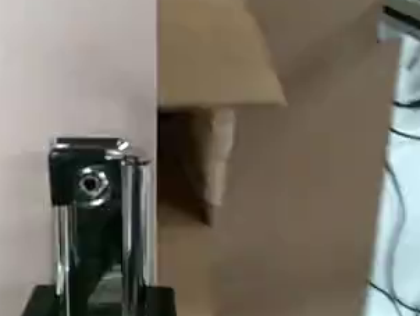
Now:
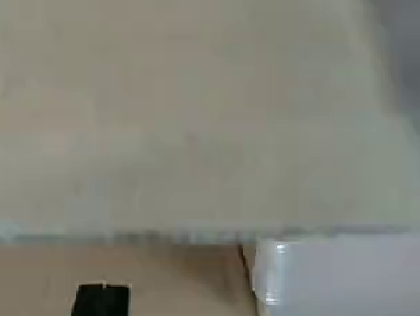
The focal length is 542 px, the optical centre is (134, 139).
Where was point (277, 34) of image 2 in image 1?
[197, 45]
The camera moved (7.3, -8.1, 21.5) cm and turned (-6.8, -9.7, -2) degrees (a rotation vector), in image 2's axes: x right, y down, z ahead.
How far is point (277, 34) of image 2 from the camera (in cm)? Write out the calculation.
Same point in image 1: (197, 45)
Lens distortion: small
Without the rotation = (197, 45) rotated by (6.8, 9.7, 2) degrees = (301, -24)
Shift in y = -24 - 34 = -58 px
Pixels from centre = -24 - 139 = -163 px
Depth = (focal length * move down - pixels from centre * move ahead) / shift = (542 * (-8.1) - (-163) * 21.5) / (-58) = (-4390.2 - (-3504.5)) / (-58) = -885.7 / (-58) = 15.3 cm
